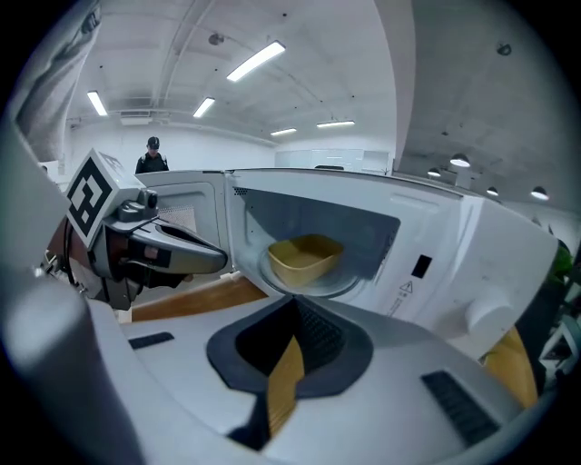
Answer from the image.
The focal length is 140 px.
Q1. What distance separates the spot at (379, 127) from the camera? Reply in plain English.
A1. About 3.53 meters.

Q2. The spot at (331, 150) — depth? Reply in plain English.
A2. It's about 4.69 meters away.

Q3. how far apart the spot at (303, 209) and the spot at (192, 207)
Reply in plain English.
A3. ~0.33 meters

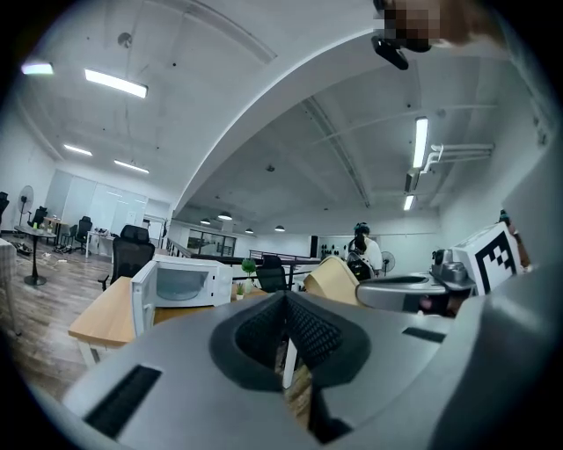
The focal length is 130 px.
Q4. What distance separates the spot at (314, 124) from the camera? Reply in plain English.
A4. About 2.15 meters.

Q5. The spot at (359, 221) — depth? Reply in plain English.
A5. It's about 5.20 meters away.

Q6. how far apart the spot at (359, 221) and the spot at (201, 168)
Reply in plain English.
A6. ~5.76 meters

